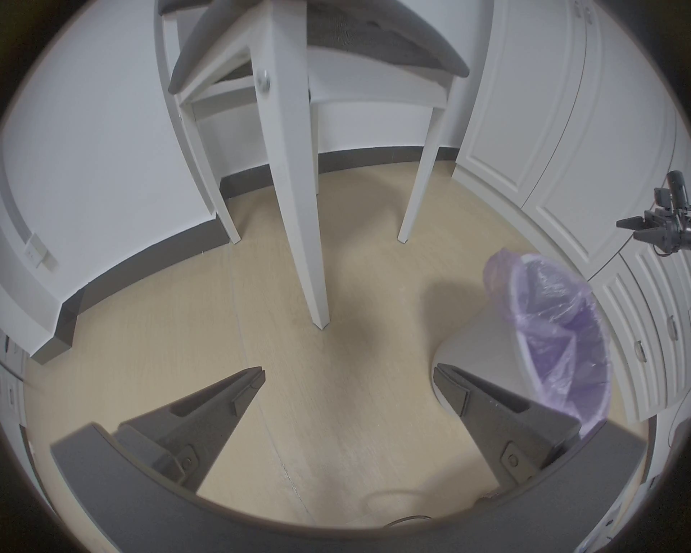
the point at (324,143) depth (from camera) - 26.0 inches
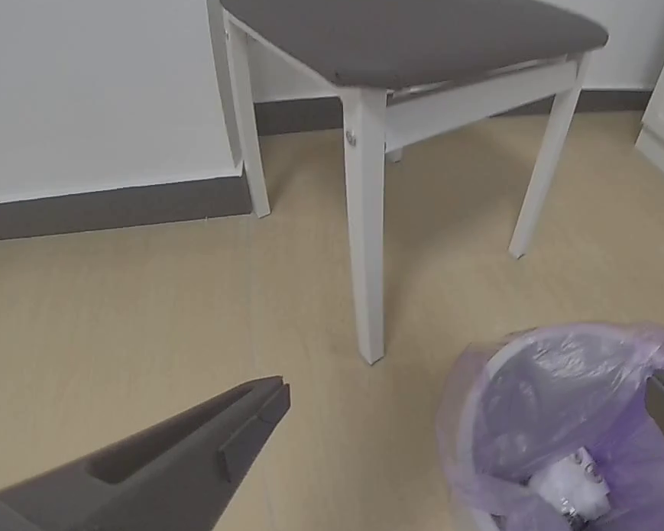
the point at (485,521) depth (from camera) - 9.0 inches
